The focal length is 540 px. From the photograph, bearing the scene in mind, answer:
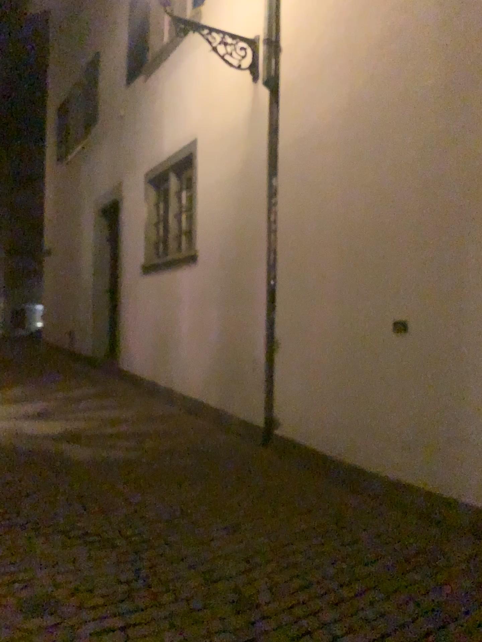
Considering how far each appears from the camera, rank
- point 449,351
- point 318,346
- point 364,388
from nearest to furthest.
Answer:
point 449,351 → point 364,388 → point 318,346

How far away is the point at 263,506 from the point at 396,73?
10.1 ft

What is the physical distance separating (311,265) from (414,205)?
1.08 meters

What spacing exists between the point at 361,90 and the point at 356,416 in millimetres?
2384

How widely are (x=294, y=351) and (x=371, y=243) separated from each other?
121 cm

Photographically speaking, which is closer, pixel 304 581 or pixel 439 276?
pixel 304 581

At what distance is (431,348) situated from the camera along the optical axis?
3387 millimetres

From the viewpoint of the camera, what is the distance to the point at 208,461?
4.53 meters

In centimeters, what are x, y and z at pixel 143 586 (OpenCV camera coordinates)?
(-47, 134, 265)

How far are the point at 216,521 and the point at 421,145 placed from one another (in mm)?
2747

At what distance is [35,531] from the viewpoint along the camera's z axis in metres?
3.12

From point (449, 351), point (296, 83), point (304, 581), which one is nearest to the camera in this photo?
point (304, 581)

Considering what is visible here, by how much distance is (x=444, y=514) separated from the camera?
3236 millimetres

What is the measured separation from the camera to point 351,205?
4.03 m

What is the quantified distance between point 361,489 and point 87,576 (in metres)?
2.00

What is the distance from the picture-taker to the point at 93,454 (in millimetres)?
4605

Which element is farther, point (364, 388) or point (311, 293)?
point (311, 293)

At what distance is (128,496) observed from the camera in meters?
3.74

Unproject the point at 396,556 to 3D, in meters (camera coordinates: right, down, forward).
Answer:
(0.87, 1.36, 3.02)

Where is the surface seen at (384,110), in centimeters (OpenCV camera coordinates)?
(101, -142, 379)

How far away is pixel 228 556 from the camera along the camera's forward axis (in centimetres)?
299

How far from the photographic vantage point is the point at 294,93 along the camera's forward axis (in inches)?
184
